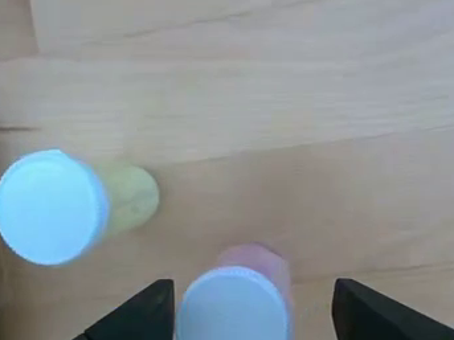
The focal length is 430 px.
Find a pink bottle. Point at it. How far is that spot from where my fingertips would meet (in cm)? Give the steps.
Where the fingertips would meet: at (251, 301), depth ~ 11.0 cm
Pink bottle: at (234, 320), depth ~ 9.9 cm
Ahead = object depth - fingertip depth = 9.9 - 11.0 = -1.1 cm
Right of the fingertips ~ -0.5 cm
Down from the fingertips ~ 0.3 cm
Straight-line distance = sqrt(ahead**2 + right**2 + down**2) = sqrt((-1.1)**2 + (-0.5)**2 + 0.3**2) = 1.2 cm
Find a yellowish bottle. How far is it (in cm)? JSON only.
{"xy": [66, 205], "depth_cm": 10.2}
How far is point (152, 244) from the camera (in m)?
0.164
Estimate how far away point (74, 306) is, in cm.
17.2
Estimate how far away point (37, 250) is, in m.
0.103
